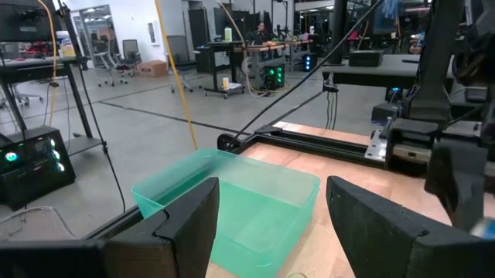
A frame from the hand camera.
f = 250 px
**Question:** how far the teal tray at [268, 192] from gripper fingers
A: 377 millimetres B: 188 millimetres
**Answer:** A

